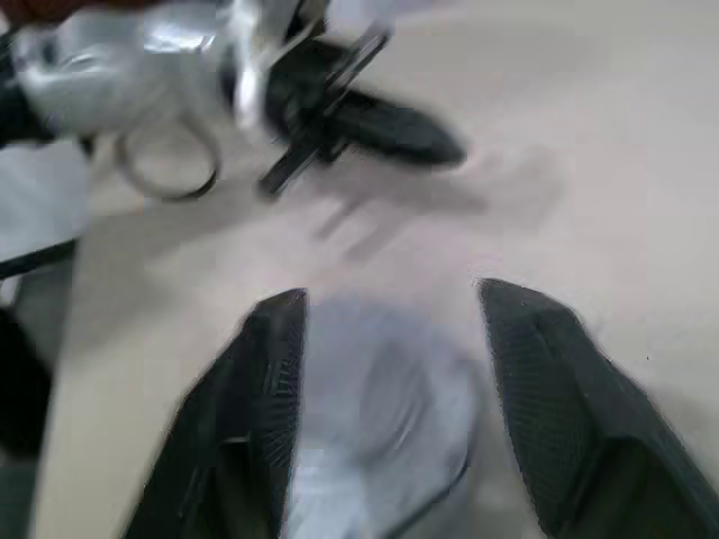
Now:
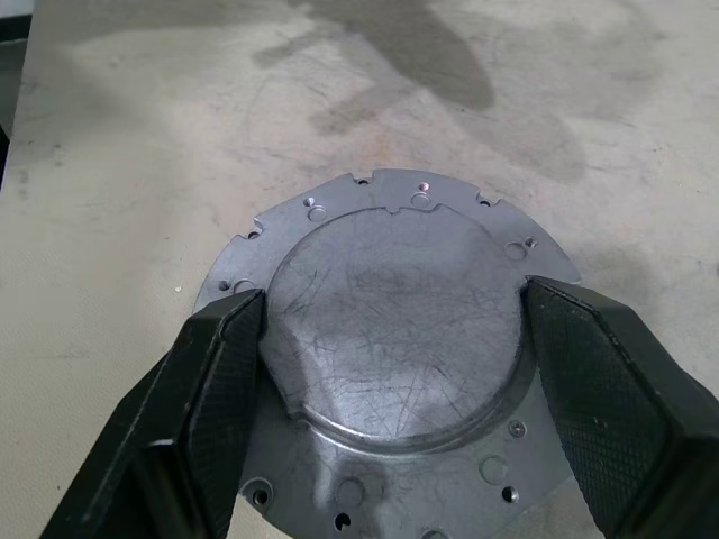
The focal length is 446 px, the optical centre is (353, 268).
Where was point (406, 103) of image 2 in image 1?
[388, 250]
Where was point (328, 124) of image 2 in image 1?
[334, 273]
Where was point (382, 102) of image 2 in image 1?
[371, 252]
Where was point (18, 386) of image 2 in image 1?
[120, 497]
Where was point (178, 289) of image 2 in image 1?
hidden
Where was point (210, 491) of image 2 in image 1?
on the gripper
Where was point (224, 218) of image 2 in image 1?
hidden
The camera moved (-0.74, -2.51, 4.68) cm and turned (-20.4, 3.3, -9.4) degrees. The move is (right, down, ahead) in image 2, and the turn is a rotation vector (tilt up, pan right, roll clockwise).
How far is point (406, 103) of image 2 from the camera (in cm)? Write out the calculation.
In image 1: (388, 250)
Lens distortion: small
With the camera's turn undone = (388, 250) rotated by (20.4, -3.3, 9.4) degrees = (380, 87)
Disparity in x = 380 − 406 = -26 px
Pixels from centre = 380 − 353 = 27 px
Depth = (focal length × move right − pixels from centre × move ahead) ÷ disparity = (446 × (-0.74) − 27 × 4.68) ÷ (-26) = (-330.04 − 126.36) ÷ (-26) = -456.4 ÷ (-26) = 17.6 cm
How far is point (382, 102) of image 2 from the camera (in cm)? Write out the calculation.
In image 1: (371, 252)
Lens distortion: small
With the camera's turn undone = (371, 252) rotated by (20.4, -3.3, 9.4) degrees = (362, 86)
Disparity in x = 362 − 382 = -20 px
Pixels from centre = 362 − 353 = 9 px
Depth = (focal length × move right − pixels from centre × move ahead) ÷ disparity = (446 × (-0.74) − 9 × 4.68) ÷ (-20) = (-330.04 − 42.12) ÷ (-20) = -372.16 ÷ (-20) = 18.6 cm
